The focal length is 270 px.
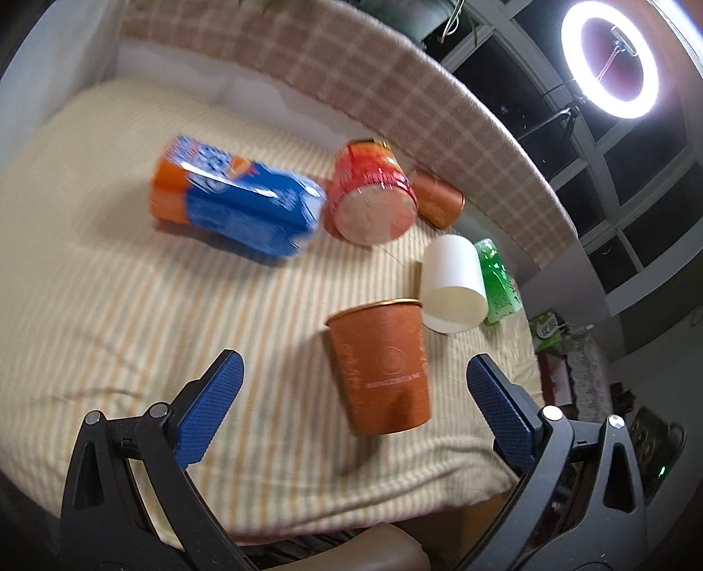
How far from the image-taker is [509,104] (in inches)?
34.64

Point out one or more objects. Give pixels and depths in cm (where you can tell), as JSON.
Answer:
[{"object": "white cup", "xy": [453, 283], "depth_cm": 24.3}, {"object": "green bottle", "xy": [497, 277], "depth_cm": 35.1}, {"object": "red jar", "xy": [371, 193], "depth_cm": 23.3}, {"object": "orange paper cup", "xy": [381, 368], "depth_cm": 16.1}, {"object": "ring light", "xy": [615, 57]}]

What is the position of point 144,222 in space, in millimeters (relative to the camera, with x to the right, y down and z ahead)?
(-162, -43, 162)

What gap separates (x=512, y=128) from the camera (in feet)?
3.205

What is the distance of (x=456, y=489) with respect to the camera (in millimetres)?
195

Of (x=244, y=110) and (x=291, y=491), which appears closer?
(x=291, y=491)

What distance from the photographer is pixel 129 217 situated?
15.4 centimetres

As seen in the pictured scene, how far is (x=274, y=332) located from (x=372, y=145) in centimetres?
21.6

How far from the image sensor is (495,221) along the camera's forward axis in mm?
451

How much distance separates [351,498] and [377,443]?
0.052 metres

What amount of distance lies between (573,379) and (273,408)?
49.41 inches

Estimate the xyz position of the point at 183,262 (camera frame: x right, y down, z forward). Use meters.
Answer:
(-0.124, -0.012, 0.171)

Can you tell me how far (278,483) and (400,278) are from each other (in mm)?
239

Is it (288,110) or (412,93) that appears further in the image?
(288,110)

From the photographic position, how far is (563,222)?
43.0cm

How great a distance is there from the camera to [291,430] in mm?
157

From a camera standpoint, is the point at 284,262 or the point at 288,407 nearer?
the point at 288,407

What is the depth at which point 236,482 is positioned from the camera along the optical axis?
0.385 feet
